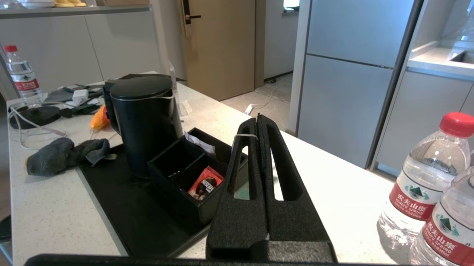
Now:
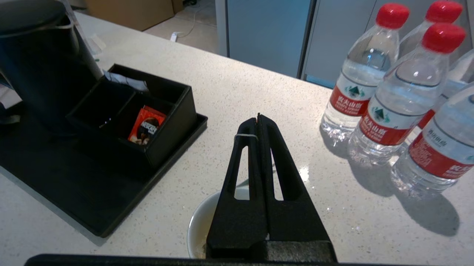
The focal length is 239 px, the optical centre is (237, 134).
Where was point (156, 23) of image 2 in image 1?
[236, 95]
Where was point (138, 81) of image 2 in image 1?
[209, 145]
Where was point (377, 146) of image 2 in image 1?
[445, 262]
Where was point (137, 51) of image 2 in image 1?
[215, 118]
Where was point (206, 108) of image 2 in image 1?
hidden
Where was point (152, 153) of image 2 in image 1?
[204, 209]
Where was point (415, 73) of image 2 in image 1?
out of view
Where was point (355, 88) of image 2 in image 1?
[417, 189]
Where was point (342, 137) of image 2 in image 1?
[403, 241]
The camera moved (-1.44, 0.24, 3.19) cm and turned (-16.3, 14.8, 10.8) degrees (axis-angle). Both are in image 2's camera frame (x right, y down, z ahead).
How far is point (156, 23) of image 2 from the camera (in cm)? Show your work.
Match in image 1: (236, 95)
Lens distortion: small
Without the rotation = (236, 95) rotated by (16.3, -14.8, -10.8) degrees = (154, 24)
Parallax in x = 154 − 156 = -2 px, too small to triangulate
Depth by eye ≈ 267.4 cm
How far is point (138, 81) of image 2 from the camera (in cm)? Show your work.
Match in image 1: (209, 145)
Lens distortion: small
Without the rotation = (209, 145) rotated by (16.3, -14.8, -10.8) degrees = (137, 86)
Parallax in y = 86 − 81 = 5 px, too small to triangulate
Depth by eye ≈ 36.8 cm
